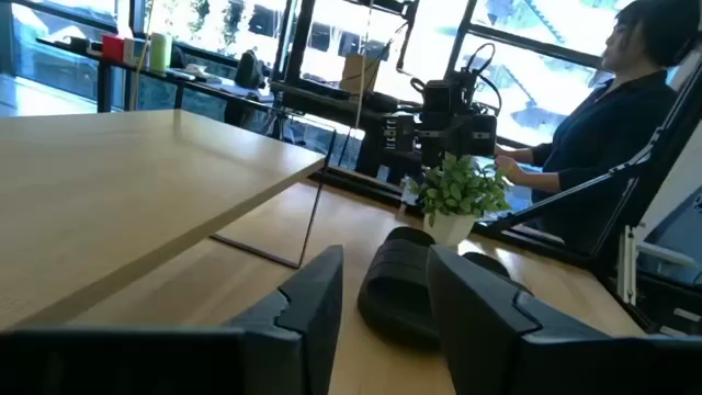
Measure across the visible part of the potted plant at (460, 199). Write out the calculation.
Actual span ≈ 11.0 cm
Opposite edges: (438, 167), (474, 219)
Apparent span = √((474 - 438)² + (219 - 167)²) = 63 px
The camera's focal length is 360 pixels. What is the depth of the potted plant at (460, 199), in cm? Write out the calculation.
Depth = focal length · actual span / apparent span = 360 · 11.0 / 63 = 62.9 cm
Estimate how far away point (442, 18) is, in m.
2.643
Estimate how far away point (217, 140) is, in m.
0.361
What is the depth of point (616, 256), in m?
0.702
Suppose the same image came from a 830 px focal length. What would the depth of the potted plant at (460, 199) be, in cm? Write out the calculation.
Depth = focal length · actual span / apparent span = 830 · 11.0 / 63 = 144.9 cm
